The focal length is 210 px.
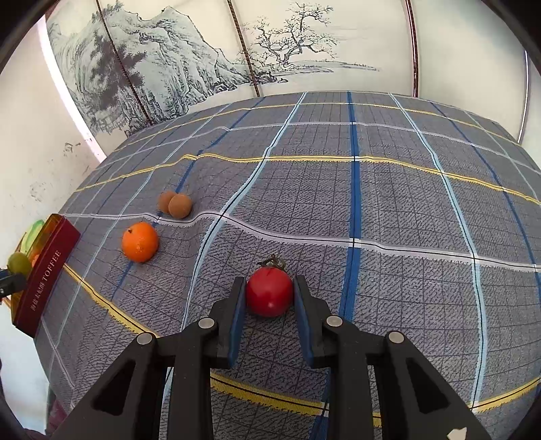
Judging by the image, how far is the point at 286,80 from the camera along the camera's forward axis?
50.8 cm

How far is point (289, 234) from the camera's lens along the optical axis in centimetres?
15.7

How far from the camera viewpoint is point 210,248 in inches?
5.55

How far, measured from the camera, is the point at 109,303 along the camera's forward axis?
147 millimetres

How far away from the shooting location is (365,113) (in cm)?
28.2

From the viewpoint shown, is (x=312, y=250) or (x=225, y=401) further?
(x=312, y=250)

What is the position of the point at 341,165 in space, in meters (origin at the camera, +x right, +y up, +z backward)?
(0.075, 0.067, -0.199)

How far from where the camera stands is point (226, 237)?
5.82 inches

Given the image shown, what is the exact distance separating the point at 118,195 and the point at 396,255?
406 millimetres

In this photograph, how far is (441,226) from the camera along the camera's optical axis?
0.410 feet

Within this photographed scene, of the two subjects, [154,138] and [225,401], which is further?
[154,138]

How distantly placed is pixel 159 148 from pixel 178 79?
1.287 ft

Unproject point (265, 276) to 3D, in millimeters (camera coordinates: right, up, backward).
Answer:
(-2, -25, -112)

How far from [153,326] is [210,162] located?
0.192 meters

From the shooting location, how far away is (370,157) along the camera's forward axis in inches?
7.79

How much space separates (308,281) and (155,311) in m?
0.118

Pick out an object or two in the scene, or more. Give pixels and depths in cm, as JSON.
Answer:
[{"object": "table", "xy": [406, 203], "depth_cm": 14.8}, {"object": "red tomato", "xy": [269, 296], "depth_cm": 10.6}]

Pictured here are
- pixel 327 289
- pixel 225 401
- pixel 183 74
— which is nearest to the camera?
pixel 225 401
